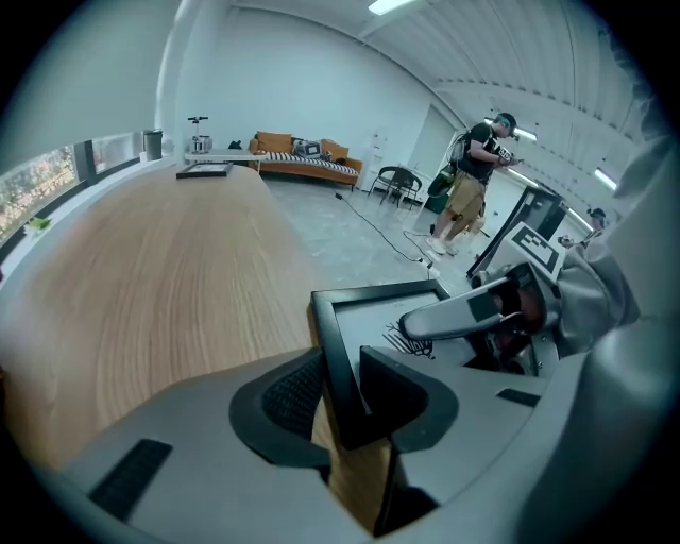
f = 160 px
i need the depth for the surface at (274,327)
Measure in cm. Format: JSON
Answer: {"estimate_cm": 11.6}
Can the camera see the person right now? Format: JSON
Answer: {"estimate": true}
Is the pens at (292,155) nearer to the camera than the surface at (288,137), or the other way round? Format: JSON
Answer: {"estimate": null}
